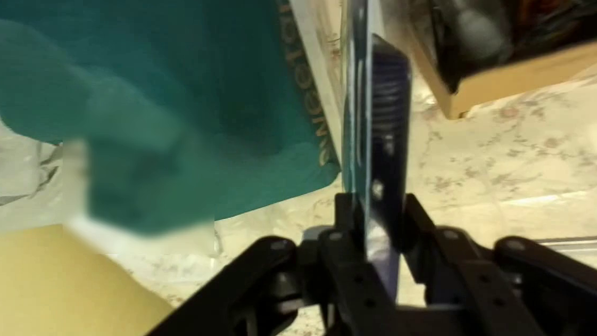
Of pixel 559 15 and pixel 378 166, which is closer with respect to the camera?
pixel 378 166

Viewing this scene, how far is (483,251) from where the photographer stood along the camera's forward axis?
12.3 centimetres

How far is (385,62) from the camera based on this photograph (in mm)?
129

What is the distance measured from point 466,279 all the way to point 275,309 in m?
0.057

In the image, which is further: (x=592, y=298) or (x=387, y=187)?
(x=387, y=187)

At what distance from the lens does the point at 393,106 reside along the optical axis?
132 mm

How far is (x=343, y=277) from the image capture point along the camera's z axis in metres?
0.098

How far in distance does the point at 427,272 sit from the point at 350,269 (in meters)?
0.043

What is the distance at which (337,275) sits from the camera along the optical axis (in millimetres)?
100

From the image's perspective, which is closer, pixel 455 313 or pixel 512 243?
pixel 455 313

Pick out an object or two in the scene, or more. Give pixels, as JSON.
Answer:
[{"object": "green bag", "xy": [204, 91]}, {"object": "cardboard box", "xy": [522, 80]}]

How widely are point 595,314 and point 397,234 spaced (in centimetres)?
6.2

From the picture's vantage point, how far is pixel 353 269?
10.1 centimetres

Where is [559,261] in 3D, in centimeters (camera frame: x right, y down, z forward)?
(7.5, 2.7, 11.0)

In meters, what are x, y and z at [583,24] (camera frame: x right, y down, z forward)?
(0.289, -0.146, 0.389)

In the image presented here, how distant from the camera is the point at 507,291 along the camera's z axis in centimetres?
9.1

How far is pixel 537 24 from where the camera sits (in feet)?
1.288

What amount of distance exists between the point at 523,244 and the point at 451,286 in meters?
0.032
